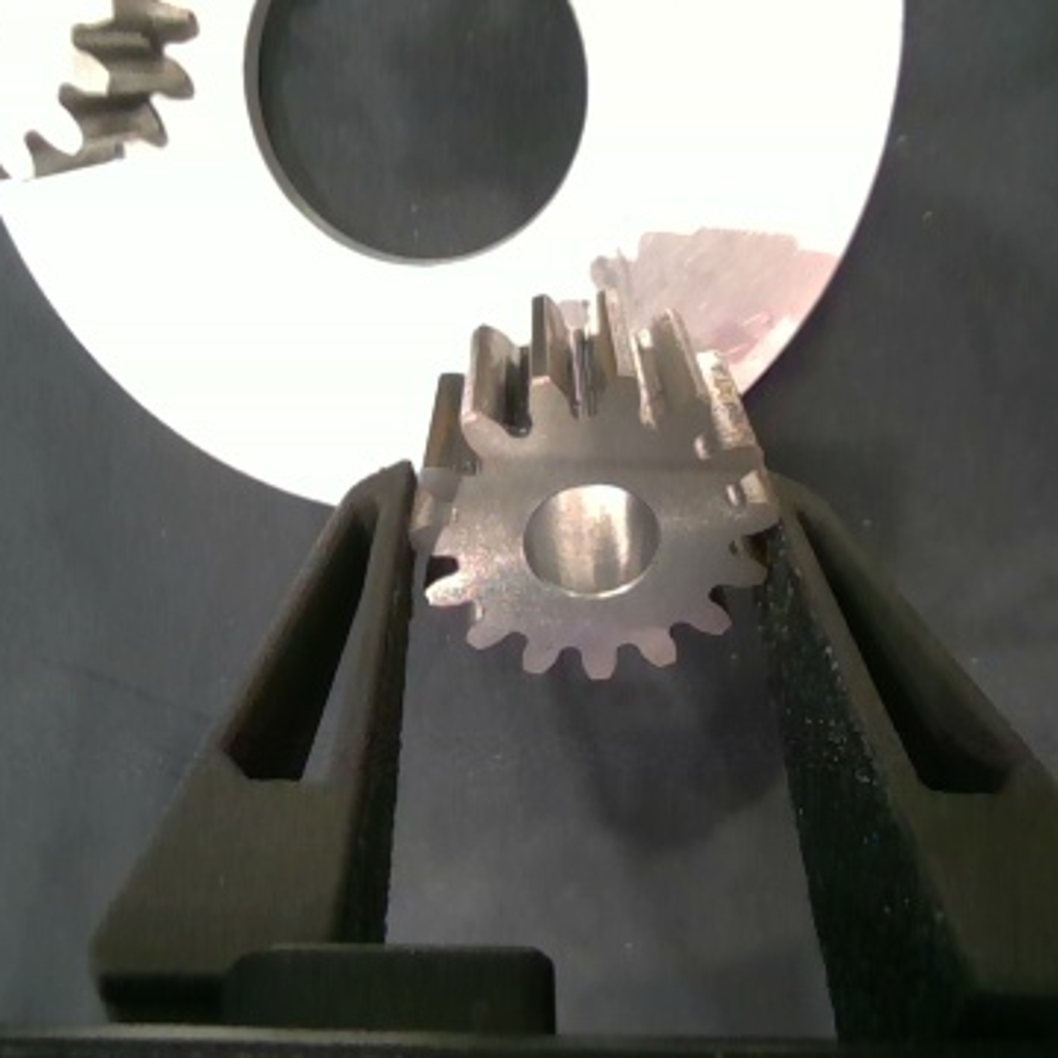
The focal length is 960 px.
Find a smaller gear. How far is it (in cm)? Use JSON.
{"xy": [586, 527], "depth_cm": 11.6}
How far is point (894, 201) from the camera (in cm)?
14.9
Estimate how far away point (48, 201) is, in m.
0.15
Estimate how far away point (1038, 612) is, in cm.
18.0
